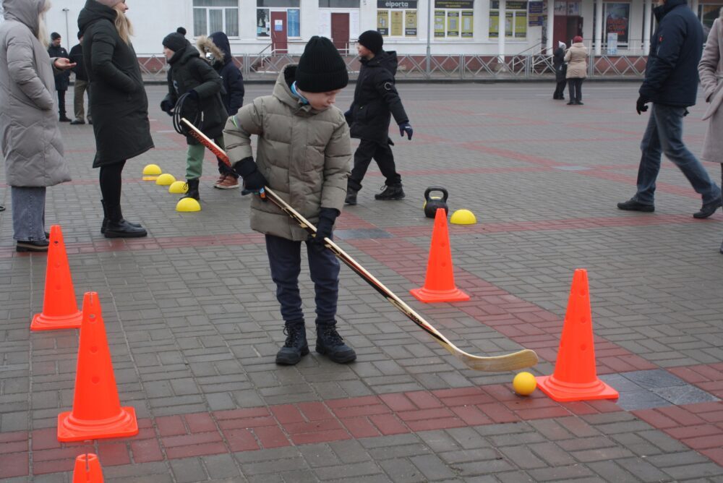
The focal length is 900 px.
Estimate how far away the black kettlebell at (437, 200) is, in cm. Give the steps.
Edge pixels: (433, 186), (433, 218)
Physical span: about 31.9 cm
Apparent span = 218 - 186 = 32 px
Distance = focal length * physical span / apparent span = 900 * 31.9 / 32 = 897.2 cm
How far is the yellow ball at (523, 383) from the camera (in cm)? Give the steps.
Edge pixels: (512, 383), (536, 383)
Physical span: about 12.0 cm
Apparent span = 536 - 512 = 24 px
Distance = focal length * physical span / apparent span = 900 * 12.0 / 24 = 450.0 cm
